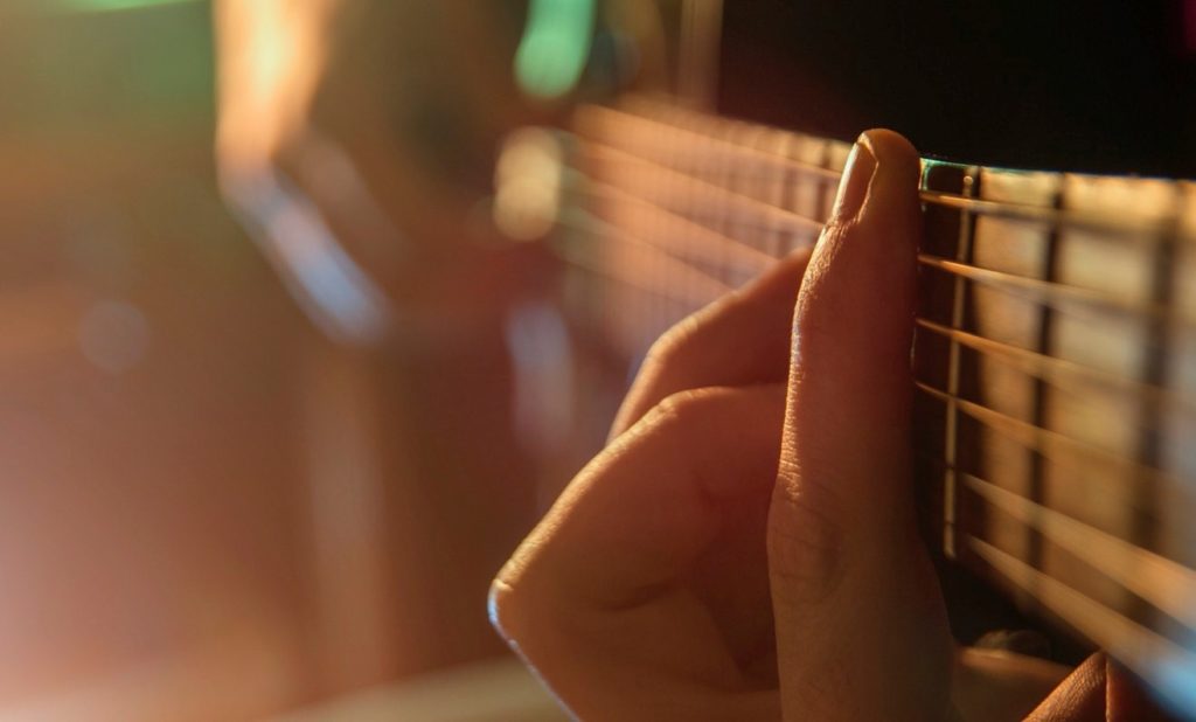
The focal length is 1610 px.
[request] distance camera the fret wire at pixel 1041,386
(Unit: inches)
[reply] Depth: 7.5 inches.
